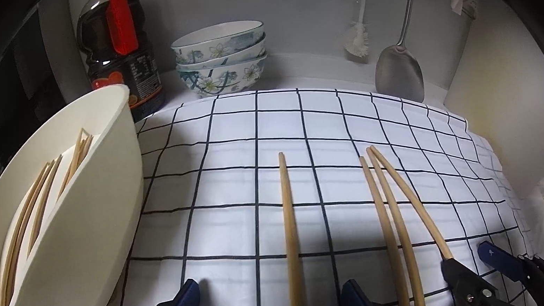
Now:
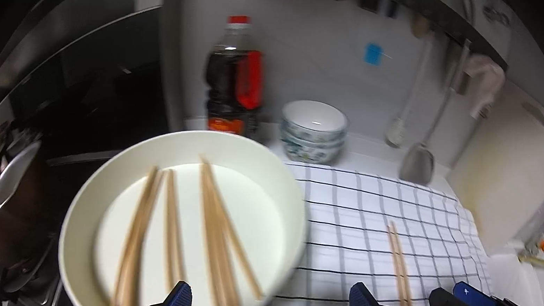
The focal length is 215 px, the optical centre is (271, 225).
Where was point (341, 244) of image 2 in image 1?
[263, 200]
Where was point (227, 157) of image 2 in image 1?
[102, 120]
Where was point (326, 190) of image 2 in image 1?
[241, 120]
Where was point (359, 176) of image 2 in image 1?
[302, 93]
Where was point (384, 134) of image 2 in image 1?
[342, 48]
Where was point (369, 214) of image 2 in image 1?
[324, 142]
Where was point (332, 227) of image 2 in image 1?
[247, 173]
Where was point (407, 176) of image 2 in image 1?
[387, 91]
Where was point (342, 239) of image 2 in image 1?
[265, 191]
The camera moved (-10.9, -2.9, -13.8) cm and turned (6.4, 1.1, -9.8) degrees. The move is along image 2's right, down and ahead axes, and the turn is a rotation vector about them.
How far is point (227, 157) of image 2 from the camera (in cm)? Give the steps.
Same point in image 1: (102, 120)
Lens distortion: too large to triangulate
Depth by eye: about 31.6 cm
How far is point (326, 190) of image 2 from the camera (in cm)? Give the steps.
Same point in image 1: (241, 120)
Lens distortion: too large to triangulate
Depth by eye: about 35.0 cm
